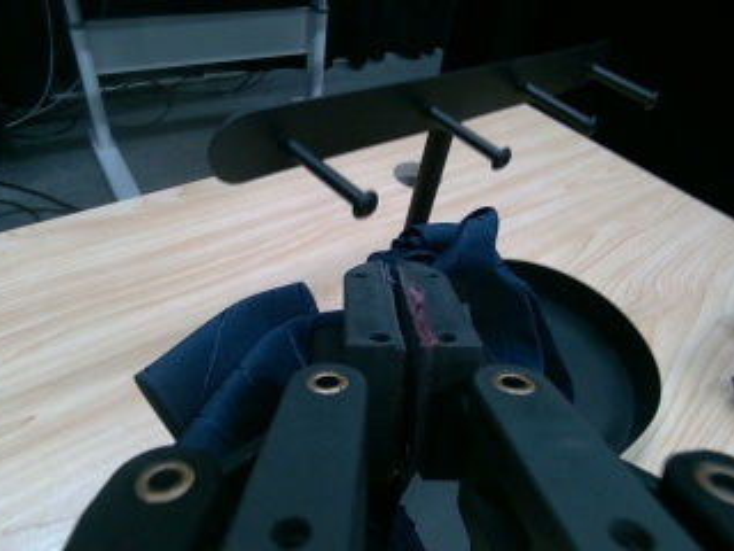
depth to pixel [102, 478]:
25.5 cm.
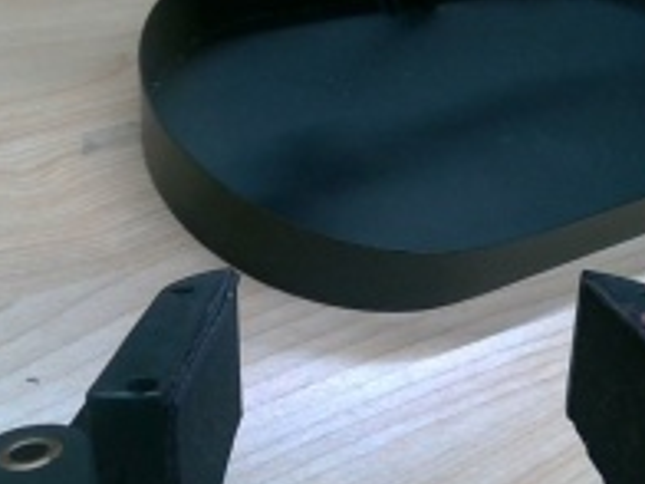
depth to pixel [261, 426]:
18.6 cm.
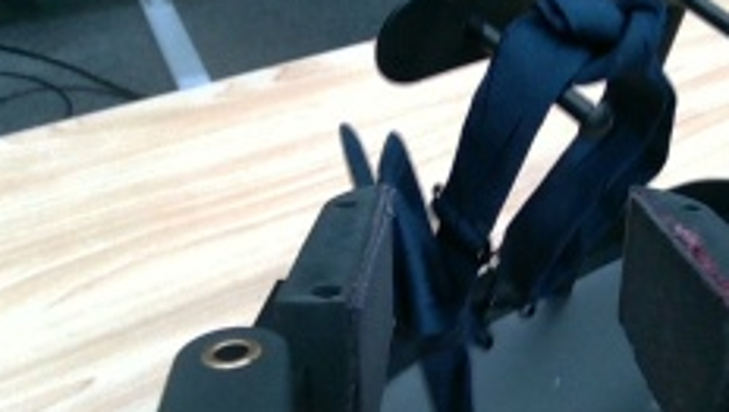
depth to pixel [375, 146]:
40.8 cm.
